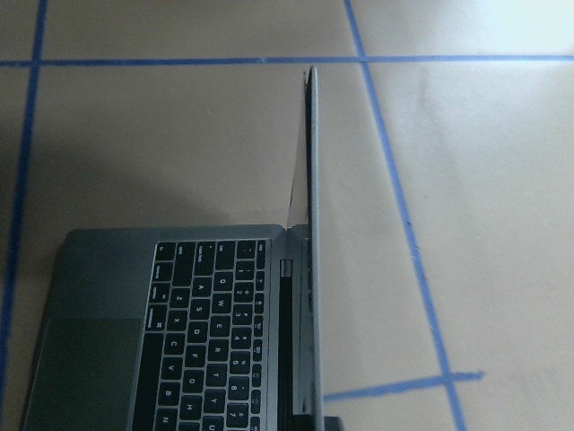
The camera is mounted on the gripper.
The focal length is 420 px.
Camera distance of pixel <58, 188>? That's 42.0 centimeters.
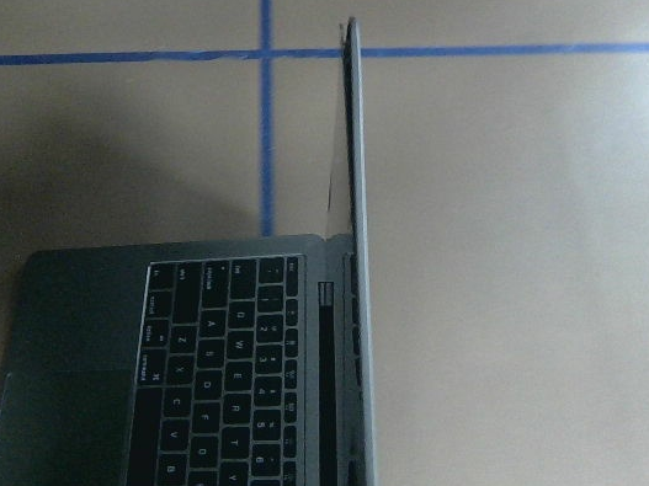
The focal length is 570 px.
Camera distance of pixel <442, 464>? That's 37.2 centimeters.
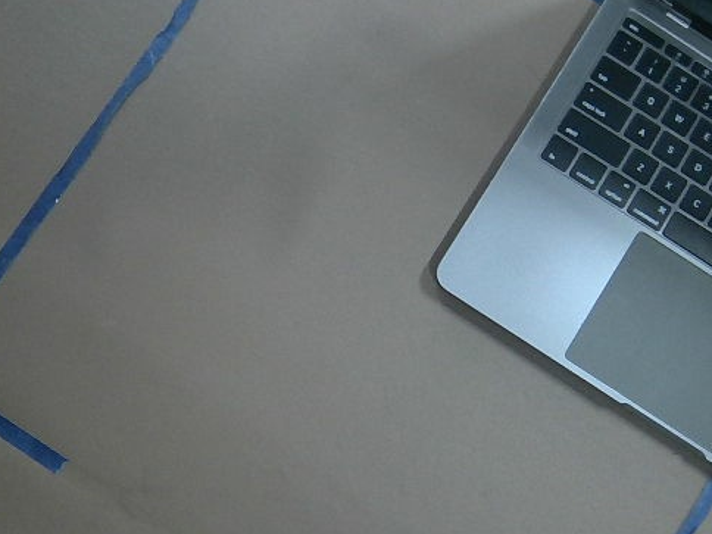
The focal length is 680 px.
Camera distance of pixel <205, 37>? That's 39.6 centimeters.
